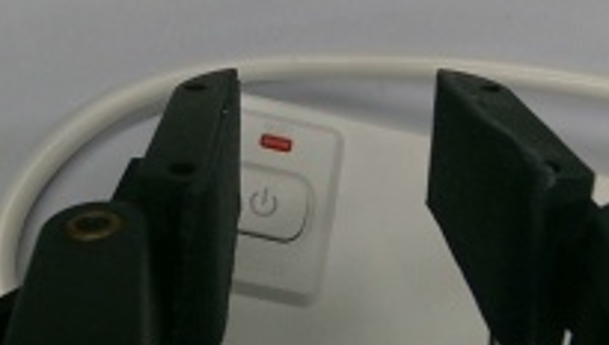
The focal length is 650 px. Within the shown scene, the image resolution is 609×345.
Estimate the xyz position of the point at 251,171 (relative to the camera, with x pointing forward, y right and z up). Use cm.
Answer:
(13.6, -1.1, 0.1)

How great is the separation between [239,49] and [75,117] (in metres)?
0.047

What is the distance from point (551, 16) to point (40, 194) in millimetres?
154

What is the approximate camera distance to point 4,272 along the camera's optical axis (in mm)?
142

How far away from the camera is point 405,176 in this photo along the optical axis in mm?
143

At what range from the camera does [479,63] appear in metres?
0.163

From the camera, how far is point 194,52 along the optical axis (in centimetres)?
17.3

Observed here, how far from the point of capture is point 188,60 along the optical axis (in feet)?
0.566

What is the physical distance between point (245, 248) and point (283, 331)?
1.8cm

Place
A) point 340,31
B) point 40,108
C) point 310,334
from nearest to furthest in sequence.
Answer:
point 310,334
point 40,108
point 340,31

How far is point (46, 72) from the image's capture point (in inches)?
6.50

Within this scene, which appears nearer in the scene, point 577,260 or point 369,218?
point 577,260

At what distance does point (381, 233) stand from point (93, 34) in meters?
0.094

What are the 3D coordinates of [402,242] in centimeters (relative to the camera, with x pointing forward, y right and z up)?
(13.9, 2.1, -1.5)

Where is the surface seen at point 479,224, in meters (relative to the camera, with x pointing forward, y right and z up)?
(0.094, 0.025, -0.007)

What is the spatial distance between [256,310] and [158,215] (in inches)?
2.21

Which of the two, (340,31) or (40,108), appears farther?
(340,31)

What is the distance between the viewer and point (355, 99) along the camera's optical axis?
0.176 meters

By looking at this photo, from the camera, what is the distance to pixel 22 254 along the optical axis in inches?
5.89

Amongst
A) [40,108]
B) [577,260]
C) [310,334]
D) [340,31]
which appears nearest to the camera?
[577,260]

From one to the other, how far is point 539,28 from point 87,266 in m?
0.165

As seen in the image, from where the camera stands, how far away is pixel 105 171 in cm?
15.9

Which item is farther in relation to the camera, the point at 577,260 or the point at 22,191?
the point at 22,191
